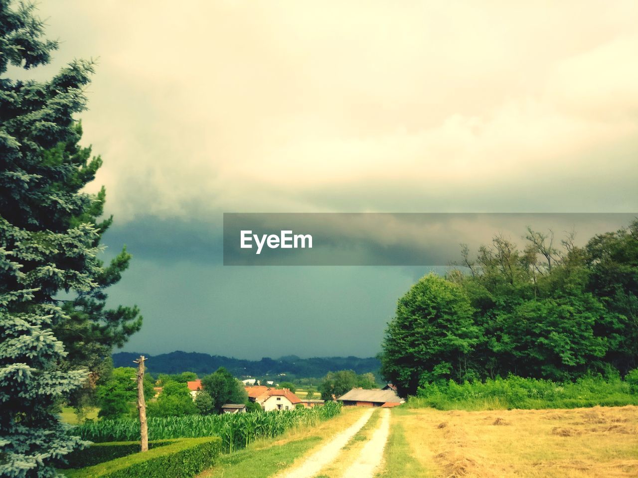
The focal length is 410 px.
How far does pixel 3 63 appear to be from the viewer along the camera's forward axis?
38.9 ft

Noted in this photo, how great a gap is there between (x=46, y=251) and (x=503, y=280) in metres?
48.9

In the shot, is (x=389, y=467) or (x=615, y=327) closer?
(x=389, y=467)

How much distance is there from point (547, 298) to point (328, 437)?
33.4 metres

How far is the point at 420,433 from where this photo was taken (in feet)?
63.7

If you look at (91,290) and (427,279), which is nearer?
(91,290)

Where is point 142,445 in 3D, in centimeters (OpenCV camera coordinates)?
(-655, 768, 1517)

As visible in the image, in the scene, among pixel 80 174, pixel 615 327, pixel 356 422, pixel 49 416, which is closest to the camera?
pixel 49 416

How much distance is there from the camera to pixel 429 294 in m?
46.0

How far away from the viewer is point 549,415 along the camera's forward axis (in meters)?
21.2

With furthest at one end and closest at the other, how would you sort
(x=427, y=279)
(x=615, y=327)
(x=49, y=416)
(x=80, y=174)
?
(x=427, y=279), (x=615, y=327), (x=80, y=174), (x=49, y=416)

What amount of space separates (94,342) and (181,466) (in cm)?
911

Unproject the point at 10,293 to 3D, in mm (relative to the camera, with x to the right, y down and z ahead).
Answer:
(-7818, 1384, 10344)

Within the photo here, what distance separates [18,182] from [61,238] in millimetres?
1812

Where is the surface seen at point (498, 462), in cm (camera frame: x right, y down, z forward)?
(533, 664, 1209)

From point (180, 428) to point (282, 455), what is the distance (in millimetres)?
10256

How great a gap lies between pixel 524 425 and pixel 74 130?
22.0 m

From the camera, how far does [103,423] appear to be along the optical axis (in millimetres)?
26469

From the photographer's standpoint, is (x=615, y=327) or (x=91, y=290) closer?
(x=91, y=290)

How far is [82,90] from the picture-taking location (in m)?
12.1

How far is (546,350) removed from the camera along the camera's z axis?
40.2 m

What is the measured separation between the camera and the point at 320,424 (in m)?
24.8

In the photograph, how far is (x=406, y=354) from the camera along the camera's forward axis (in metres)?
45.2
